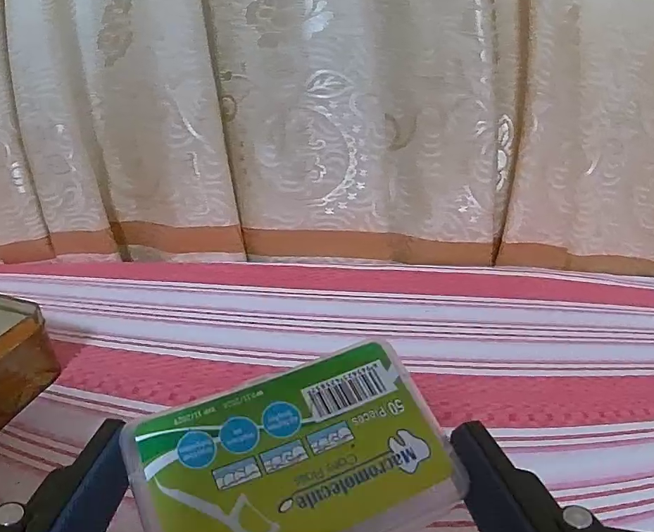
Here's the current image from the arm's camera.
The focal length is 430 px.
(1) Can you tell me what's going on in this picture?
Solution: A gripper is holding a clear plastic box with a green label, seen upside down, over a striped cloth with patterned curtains behind it.
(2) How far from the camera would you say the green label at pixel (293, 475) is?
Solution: ~8.9 cm
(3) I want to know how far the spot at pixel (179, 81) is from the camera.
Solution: ~36.8 cm
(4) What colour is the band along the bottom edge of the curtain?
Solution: Orange-brown
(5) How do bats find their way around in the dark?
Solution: Many bats make high-pitched calls and listen for the echoes.
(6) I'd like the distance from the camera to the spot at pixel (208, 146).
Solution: ~40.2 cm
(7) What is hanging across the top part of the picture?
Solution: It's a shiny patterned curtain hanging in folds.
